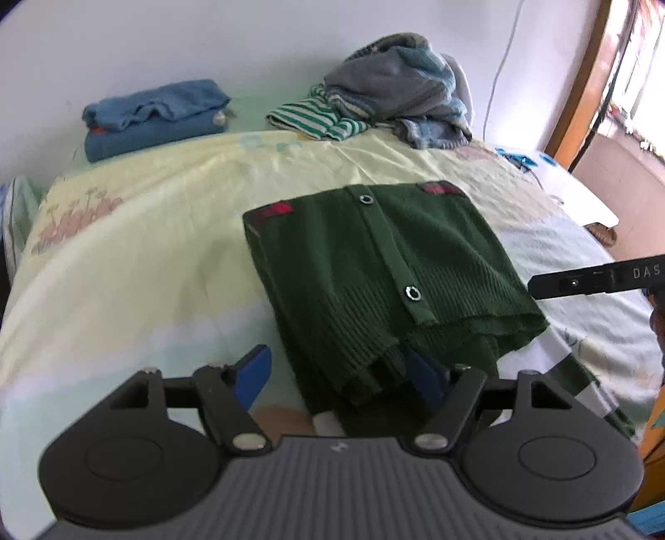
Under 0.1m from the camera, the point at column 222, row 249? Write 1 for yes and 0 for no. 0
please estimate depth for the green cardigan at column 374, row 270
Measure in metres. approximately 0.210m
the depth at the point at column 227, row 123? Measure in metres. approximately 0.442m
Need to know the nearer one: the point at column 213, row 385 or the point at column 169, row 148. the point at column 213, row 385
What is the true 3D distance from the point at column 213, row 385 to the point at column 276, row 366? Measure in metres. approximately 0.110m
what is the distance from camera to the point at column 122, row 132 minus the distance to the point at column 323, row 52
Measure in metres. approximately -0.224m
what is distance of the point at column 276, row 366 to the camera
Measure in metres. approximately 0.192m
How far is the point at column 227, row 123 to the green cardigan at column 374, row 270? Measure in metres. approximately 0.400m
